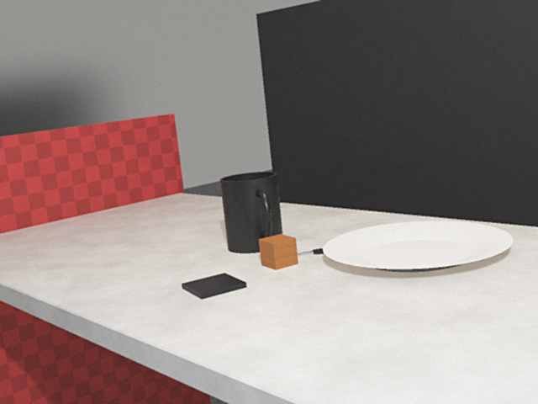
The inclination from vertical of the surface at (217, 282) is 90°.
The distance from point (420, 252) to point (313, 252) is 14.8 cm.
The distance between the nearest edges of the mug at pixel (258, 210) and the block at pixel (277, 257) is 2.5 cm.
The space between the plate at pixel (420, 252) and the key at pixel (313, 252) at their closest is 1.7 cm.
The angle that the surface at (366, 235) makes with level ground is 16°.
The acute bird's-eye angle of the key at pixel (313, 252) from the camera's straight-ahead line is 84°.
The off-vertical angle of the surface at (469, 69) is 0°.
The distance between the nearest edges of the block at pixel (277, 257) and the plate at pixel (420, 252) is 3.4 cm.
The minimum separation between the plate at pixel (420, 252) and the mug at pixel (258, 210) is 8.0 cm.
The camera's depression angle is 10°.
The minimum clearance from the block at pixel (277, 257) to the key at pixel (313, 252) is 2.4 cm.
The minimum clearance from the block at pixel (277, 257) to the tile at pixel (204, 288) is 6.1 cm.
